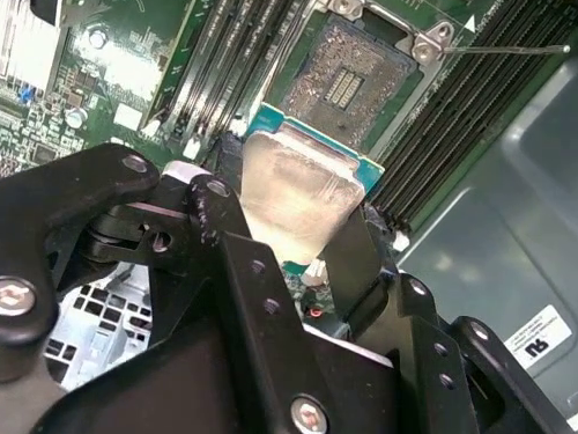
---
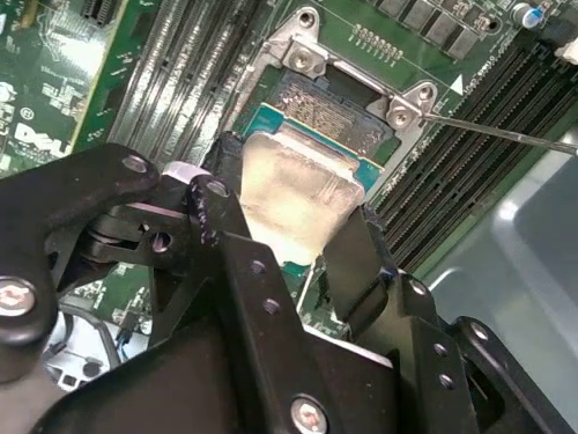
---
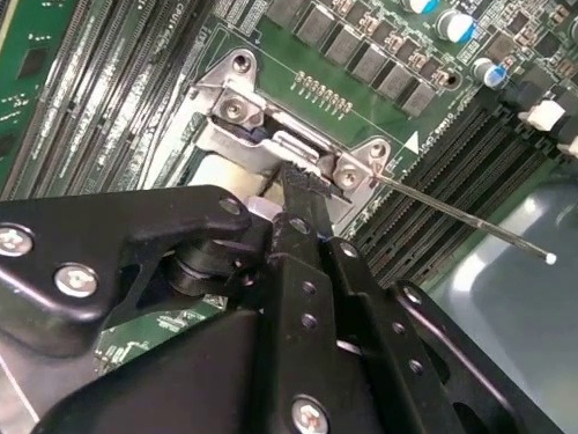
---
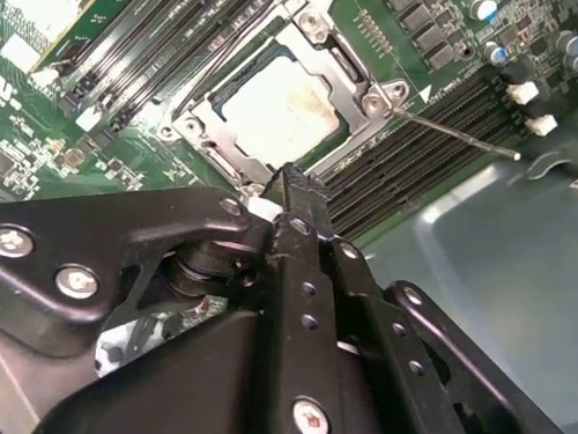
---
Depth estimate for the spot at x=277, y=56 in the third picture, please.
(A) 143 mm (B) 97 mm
A
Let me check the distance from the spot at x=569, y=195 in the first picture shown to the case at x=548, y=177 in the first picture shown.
18 mm.
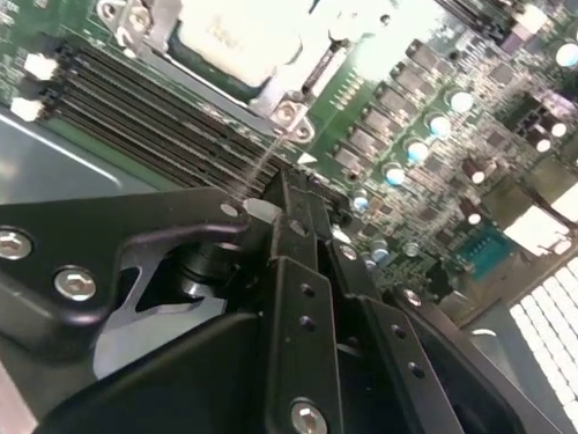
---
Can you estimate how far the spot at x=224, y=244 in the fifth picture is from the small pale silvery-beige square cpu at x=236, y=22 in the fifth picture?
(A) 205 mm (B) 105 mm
B
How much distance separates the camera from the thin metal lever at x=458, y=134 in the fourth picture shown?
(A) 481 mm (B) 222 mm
B
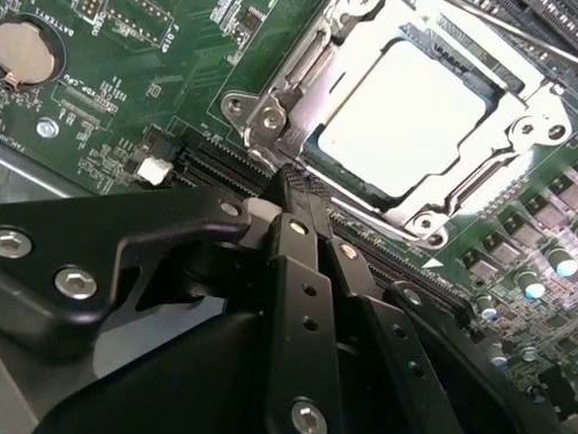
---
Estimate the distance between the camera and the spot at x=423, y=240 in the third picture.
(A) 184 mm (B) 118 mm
A
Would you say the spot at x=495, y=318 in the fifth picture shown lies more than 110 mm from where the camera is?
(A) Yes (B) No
A
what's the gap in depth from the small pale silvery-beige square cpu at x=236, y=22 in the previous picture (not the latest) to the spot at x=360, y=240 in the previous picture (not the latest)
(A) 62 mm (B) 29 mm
A
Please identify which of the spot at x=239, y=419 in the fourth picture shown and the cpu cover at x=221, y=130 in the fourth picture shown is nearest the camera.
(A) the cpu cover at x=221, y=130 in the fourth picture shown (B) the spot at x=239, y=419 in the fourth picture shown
B
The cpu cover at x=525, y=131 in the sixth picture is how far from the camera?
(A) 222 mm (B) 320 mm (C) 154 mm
C
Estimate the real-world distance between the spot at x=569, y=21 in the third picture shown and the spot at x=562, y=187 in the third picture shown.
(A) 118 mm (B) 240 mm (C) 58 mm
C
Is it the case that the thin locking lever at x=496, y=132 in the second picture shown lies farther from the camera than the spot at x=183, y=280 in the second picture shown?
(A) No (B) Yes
B
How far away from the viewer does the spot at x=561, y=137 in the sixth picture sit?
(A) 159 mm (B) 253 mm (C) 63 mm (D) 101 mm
A
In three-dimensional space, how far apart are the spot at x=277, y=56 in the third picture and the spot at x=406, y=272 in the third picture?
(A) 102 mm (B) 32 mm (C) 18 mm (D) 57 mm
A
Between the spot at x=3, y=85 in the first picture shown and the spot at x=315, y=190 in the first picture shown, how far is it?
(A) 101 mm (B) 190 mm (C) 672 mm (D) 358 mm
B
